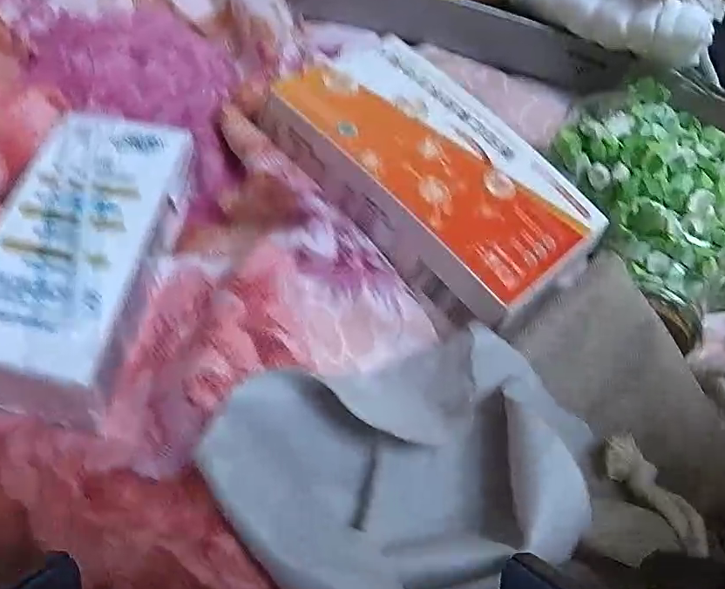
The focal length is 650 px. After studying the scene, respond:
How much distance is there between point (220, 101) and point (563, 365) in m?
0.179

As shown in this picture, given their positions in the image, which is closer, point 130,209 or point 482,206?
point 130,209

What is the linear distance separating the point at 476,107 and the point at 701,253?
0.123 m

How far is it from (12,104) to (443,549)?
0.228 metres

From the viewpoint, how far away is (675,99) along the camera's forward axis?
0.321 meters

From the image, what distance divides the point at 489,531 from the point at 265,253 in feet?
0.381

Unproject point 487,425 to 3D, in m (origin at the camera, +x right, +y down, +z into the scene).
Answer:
(0.038, 0.039, 0.192)

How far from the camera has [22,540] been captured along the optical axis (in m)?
0.145

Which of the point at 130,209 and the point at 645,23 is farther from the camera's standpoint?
the point at 645,23

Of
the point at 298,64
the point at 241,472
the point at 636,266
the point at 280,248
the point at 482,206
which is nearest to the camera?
the point at 241,472

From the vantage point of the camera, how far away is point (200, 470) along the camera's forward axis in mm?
161

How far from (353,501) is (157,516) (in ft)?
0.182

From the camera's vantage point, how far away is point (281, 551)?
0.154 m

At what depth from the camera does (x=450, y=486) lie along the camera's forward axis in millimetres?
180

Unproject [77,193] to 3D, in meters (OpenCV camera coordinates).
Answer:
(-0.096, -0.037, 0.207)

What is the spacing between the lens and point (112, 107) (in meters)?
0.250

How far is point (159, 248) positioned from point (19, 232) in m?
0.050

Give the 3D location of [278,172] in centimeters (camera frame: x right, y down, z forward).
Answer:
(-3.0, -4.6, 24.0)

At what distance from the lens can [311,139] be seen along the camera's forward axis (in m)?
0.248

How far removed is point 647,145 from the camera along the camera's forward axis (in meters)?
0.294

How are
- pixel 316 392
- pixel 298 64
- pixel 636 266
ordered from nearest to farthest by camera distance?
pixel 316 392, pixel 636 266, pixel 298 64

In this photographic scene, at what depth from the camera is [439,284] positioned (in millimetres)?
235

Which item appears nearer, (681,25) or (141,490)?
(141,490)
